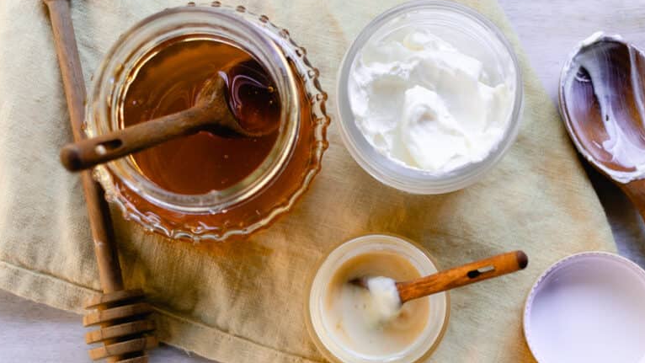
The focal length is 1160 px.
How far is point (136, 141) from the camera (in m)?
0.389
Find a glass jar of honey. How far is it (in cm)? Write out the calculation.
Location: (205, 157)
Endpoints: (185, 6), (234, 237)
Size in pixels = √((234 − 185)² + (237 − 6)²) = 236 px
Physical size ≈ 8.8 cm
Depth = focal length × physical size / size in pixels = 1160 × 8.8 / 236 = 43.3 cm
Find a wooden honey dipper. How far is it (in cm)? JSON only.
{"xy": [114, 299], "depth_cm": 46.7}
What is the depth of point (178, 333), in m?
0.486
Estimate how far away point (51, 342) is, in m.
0.495
